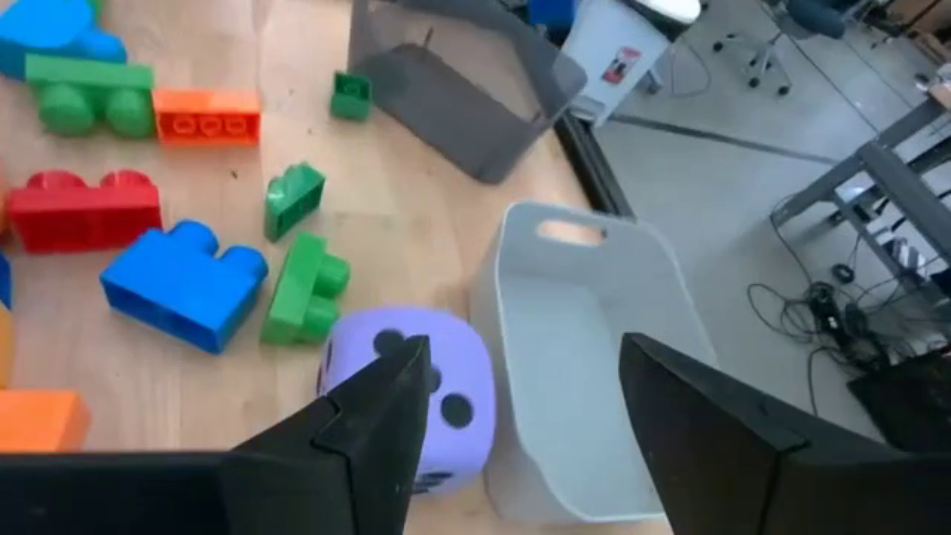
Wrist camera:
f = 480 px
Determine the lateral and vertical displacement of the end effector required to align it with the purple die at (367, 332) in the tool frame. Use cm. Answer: Go 6.4 cm to the left and 5.4 cm down.
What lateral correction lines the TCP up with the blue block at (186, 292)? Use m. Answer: 0.164 m to the left.
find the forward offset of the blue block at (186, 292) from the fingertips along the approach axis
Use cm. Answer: Approx. 13.5 cm.
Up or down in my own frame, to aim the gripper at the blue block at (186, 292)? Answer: It's down in the gripper's frame.
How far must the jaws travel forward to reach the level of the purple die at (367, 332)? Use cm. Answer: About 11.0 cm along the axis.
